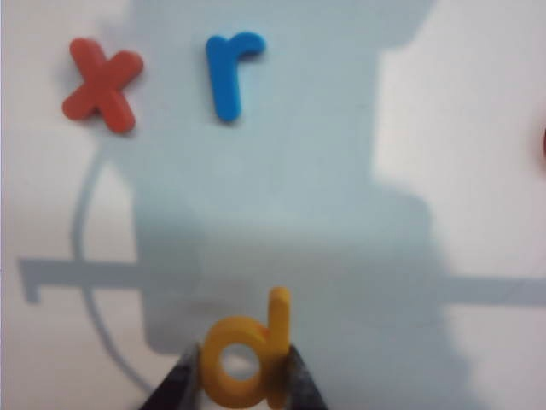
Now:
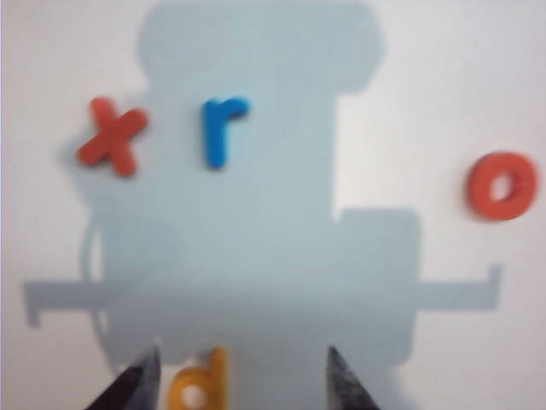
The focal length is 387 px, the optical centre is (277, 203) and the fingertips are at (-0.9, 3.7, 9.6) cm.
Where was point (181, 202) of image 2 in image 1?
[188, 163]
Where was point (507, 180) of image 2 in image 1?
out of view
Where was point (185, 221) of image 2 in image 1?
[194, 186]
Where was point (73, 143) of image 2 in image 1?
[57, 95]
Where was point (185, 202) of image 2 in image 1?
[193, 164]
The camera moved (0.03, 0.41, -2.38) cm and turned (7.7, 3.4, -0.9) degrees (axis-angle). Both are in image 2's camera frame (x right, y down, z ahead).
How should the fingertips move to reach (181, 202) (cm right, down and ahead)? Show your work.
Match in image 1: (188, 163)
Lens distortion: small
With the camera's turn undone = (188, 163) rotated by (-7.7, -3.4, 0.9) degrees = (164, 213)
Parallax in x = 164 - 181 = -17 px
Pixels from centre = 164 - 277 = -113 px
Depth = (focal length * move right - pixels from centre * move ahead) / parallax = (387 * 0.03 - (-113) * (-2.38)) / (-17) = (11.61 - 268.94) / (-17) = -257.33 / (-17) = 15.1 cm
Right of the camera = (x - centre x) * depth / focal length = (181 - 277) * 15.1 / 387 = -3.7 cm
Down from the camera = (y - centre y) * depth / focal length = (202 - 203) * 15.1 / 387 = 0.0 cm
From the fingertips = (right, down, depth) - fingertips = (-3.7, 0.0, 15.1) - (-0.9, 3.7, 9.6) = (-2.8, -3.7, 5.5) cm
Would the fingertips close on that exact spot? no
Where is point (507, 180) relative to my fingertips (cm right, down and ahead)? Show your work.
Match in image 1: out of view, so can't triangulate
Estimated depth ~ 14.3 cm
Right of the camera = (x - centre x) * depth / focal length = (507 - 277) * 14.3 / 387 = 8.5 cm
Down from the camera = (y - centre y) * depth / focal length = (180 - 203) * 14.3 / 387 = -0.8 cm
From the fingertips = (right, down, depth) - fingertips = (8.5, -0.8, 14.3) - (-0.9, 3.7, 9.6) = (9.4, -4.5, 4.7) cm
Would the fingertips close on that exact spot? no
